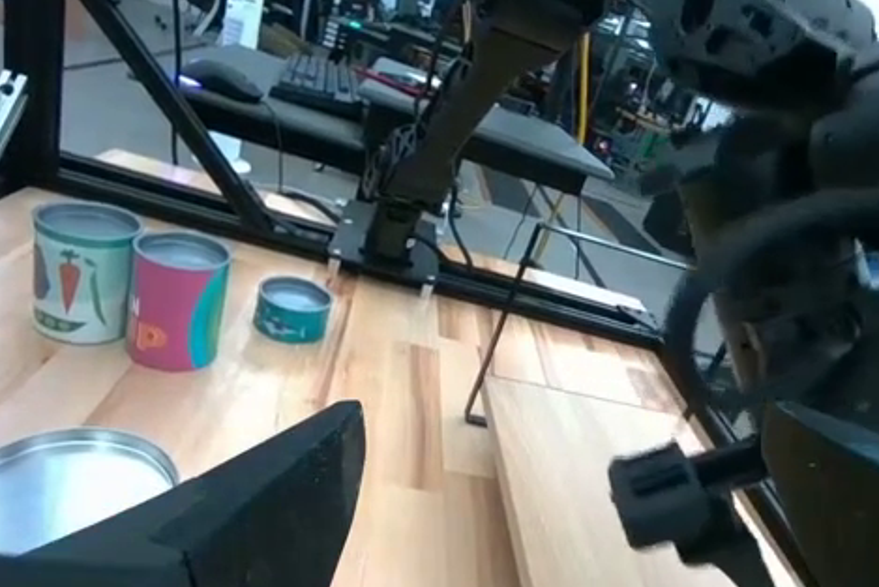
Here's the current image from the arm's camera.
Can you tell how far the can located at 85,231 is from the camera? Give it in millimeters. Around 412mm
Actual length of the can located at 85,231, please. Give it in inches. Around 3.9in
